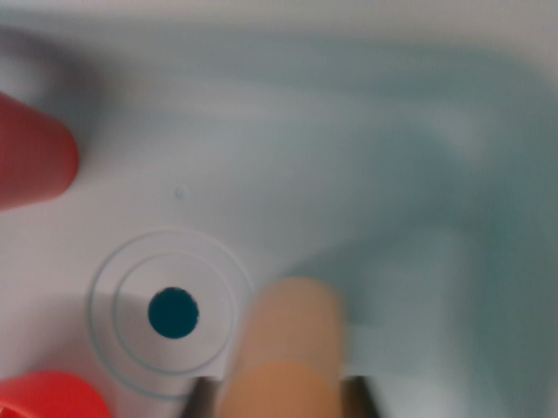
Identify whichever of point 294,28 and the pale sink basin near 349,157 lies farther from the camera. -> pale sink basin near 349,157
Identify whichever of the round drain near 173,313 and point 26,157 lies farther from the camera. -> round drain near 173,313
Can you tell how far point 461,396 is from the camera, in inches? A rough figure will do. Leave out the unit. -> 7
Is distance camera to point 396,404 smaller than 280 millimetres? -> yes
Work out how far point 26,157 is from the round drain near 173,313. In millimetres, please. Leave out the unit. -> 72
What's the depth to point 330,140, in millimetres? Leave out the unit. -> 178
